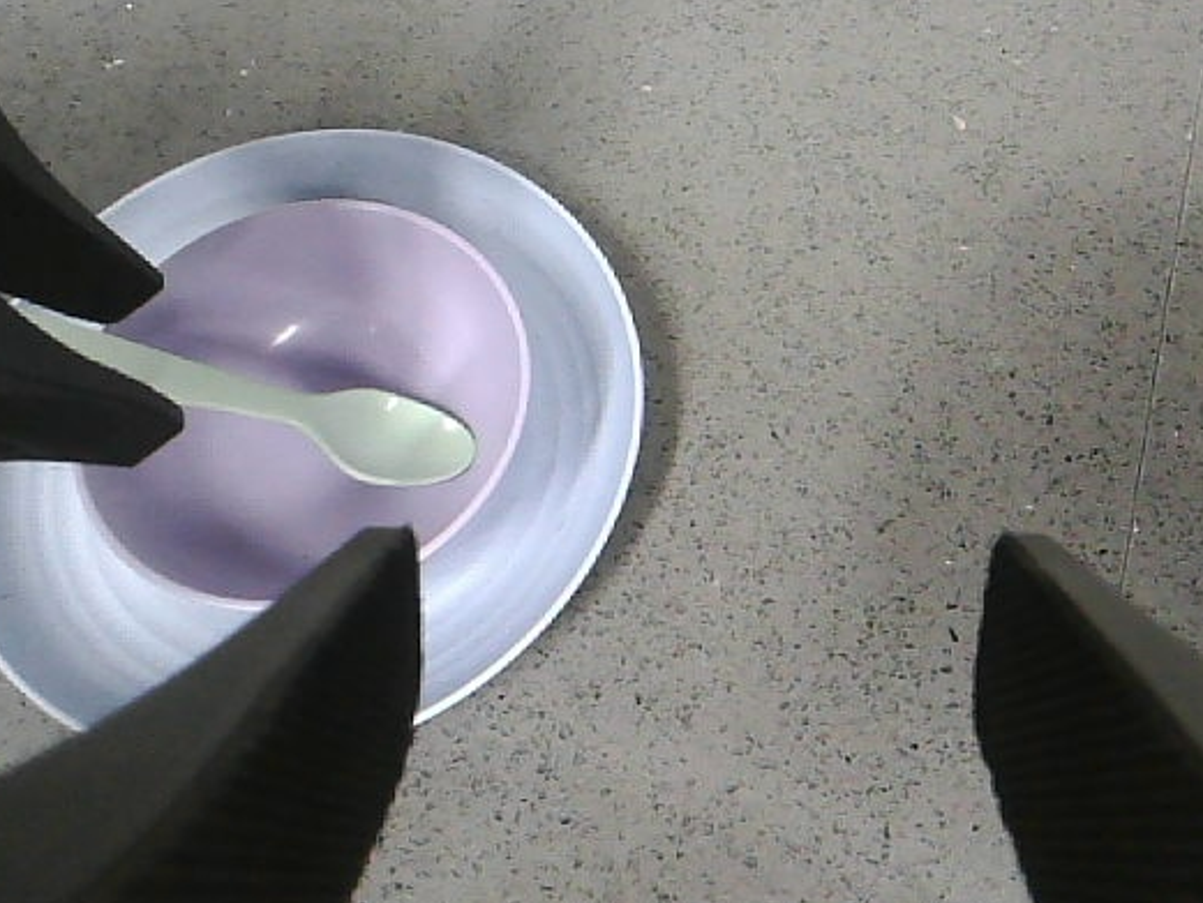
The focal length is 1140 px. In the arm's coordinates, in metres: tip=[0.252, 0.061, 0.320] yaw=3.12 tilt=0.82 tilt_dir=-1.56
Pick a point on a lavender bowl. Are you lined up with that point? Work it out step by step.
Lavender bowl: at (322, 294)
Spot straight below the gripper: (713, 785)
Gap right in the picture ~ -0.136 m
Gap up in the picture ~ 0.157 m
Picture right, in the arm's axes = (cos(yaw), sin(yaw)) = (cos(3.12), sin(3.12)) = (-1.000, 0.022)
Picture up, in the arm's axes = (-sin(yaw), cos(yaw)) = (-0.022, -1.000)
Move = gap right * picture right + gap up * picture up = -0.136 * (-1.000, 0.022) + 0.157 * (-0.022, -1.000) = (0.133, -0.160) m
New position = tip + move = (0.252, 0.061) + (0.133, -0.160) = (0.385, -0.099) m
Length of the move = sqrt(0.133**2 + (-0.160)**2) = 0.208 m
Lined up (within 0.02 m)? 0.208 >= 0.02, so no
